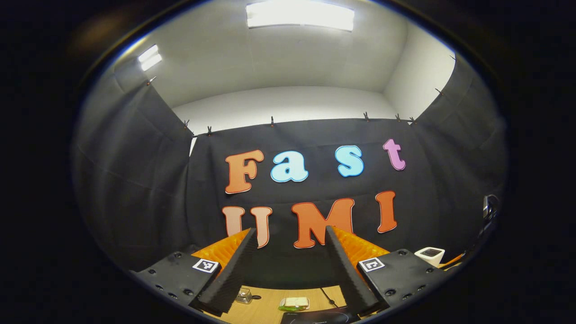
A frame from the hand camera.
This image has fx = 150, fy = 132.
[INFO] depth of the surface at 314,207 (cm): 74
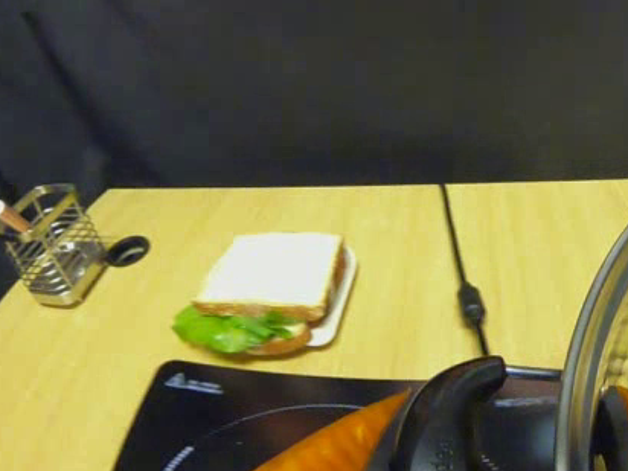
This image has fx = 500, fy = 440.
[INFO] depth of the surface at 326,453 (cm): 11
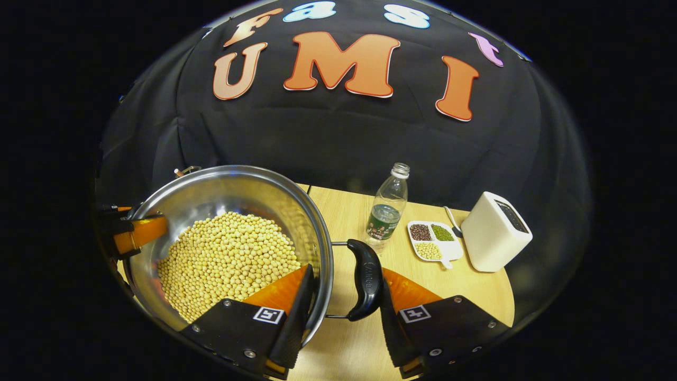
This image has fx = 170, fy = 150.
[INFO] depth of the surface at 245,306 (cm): 6
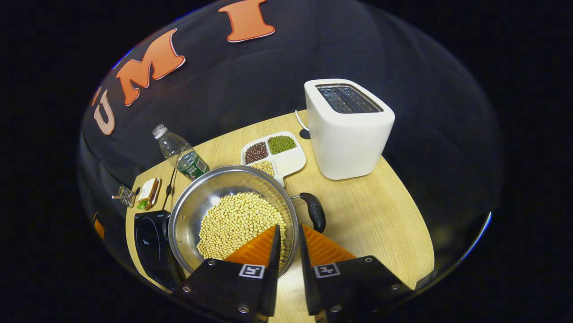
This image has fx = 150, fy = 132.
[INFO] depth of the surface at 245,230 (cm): 23
